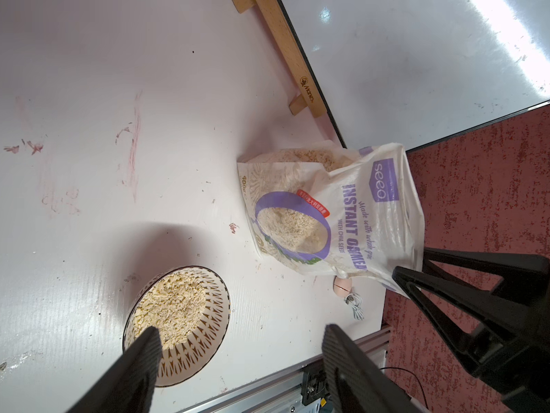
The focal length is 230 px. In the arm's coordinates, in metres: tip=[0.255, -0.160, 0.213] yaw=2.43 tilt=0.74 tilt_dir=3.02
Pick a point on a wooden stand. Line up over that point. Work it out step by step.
Wooden stand: at (309, 98)
Where the gripper would land: (132, 240)
Offset right in the image ≈ 0.238 m
Offset up in the image ≈ 0.175 m
Image right, in the arm's axes = (cos(yaw), sin(yaw)) = (cos(2.43), sin(2.43)) = (-0.757, 0.653)
Image up, in the arm's axes = (-sin(yaw), cos(yaw)) = (-0.653, -0.757)
Move = offset right × image right + offset up × image up = 0.238 × (-0.757, 0.653) + 0.175 × (-0.653, -0.757) = (-0.294, 0.023) m
Target = tip + move = (0.255, -0.160) + (-0.294, 0.023) = (-0.039, -0.137) m
Distance to move = √((-0.294)² + 0.023²) = 0.295 m
Already lined up (within 0.02 m)? 0.295 ≥ 0.02, so no
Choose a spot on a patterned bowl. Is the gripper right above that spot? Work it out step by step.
Patterned bowl: at (186, 357)
Where the gripper would land: (132, 240)
Offset right in the image ≈ 0.043 m
Offset up in the image ≈ -0.124 m
Image right, in the arm's axes = (cos(yaw), sin(yaw)) = (cos(2.43), sin(2.43)) = (-0.757, 0.653)
Image up, in the arm's axes = (-sin(yaw), cos(yaw)) = (-0.653, -0.757)
Move = offset right × image right + offset up × image up = 0.043 × (-0.757, 0.653) + (-0.124) × (-0.653, -0.757) = (0.048, 0.122) m
Target = tip + move = (0.255, -0.160) + (0.048, 0.122) = (0.303, -0.038) m
Distance to move = √(0.048² + 0.122²) = 0.131 m
Lined up (within 0.02 m)? 0.131 ≥ 0.02, so no
